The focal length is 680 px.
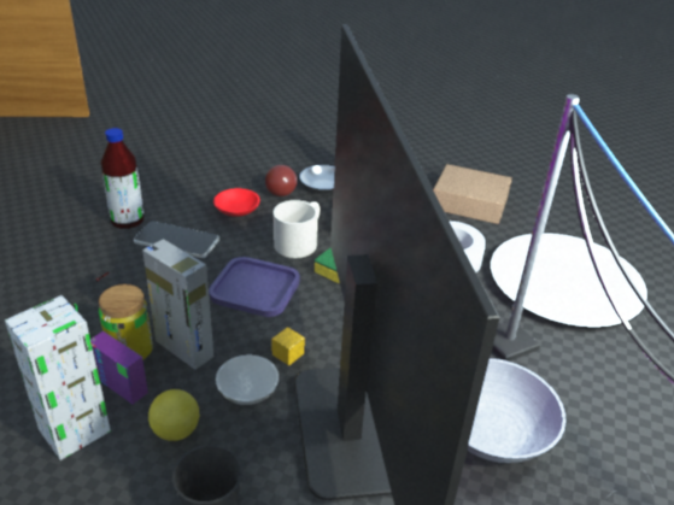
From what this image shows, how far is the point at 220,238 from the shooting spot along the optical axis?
4.284ft

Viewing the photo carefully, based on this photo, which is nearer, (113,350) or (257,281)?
(113,350)

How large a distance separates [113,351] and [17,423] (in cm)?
16.2

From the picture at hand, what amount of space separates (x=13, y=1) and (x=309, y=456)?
1.27 m

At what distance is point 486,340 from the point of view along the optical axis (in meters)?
0.45

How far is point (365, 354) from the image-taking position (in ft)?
2.72

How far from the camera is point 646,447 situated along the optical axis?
950mm

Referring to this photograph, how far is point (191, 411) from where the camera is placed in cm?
89.1

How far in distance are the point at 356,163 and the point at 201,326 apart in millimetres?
340

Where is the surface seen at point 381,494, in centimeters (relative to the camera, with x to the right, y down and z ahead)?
(5.6, 30.5, 86.2)

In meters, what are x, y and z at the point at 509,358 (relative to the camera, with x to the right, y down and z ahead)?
(0.267, 0.164, 1.065)

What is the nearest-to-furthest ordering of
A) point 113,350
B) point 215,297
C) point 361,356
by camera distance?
point 361,356
point 113,350
point 215,297

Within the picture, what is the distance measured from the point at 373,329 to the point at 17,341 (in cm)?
42.1

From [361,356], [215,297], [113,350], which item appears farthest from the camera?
[215,297]

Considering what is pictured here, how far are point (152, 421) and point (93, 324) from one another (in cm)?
27.8

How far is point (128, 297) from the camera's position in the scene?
98.5cm

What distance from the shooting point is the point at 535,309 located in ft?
3.77

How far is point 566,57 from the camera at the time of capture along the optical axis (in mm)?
2218

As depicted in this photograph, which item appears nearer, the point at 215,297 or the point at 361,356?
the point at 361,356

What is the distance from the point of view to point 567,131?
0.88 metres

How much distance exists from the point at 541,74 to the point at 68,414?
1738 mm

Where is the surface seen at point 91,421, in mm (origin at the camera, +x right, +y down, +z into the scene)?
(-324, 223, 887)
